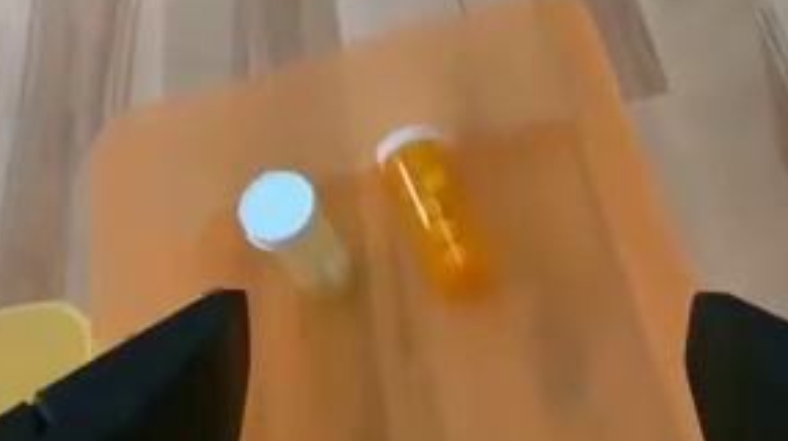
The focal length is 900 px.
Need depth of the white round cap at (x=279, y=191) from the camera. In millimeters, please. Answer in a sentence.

It's about 304 mm away.

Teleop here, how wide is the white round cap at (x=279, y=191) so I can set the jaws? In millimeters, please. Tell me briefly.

28 mm or so.

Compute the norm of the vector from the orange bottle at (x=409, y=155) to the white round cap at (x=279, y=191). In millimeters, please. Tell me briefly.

Around 68 mm, point to point.

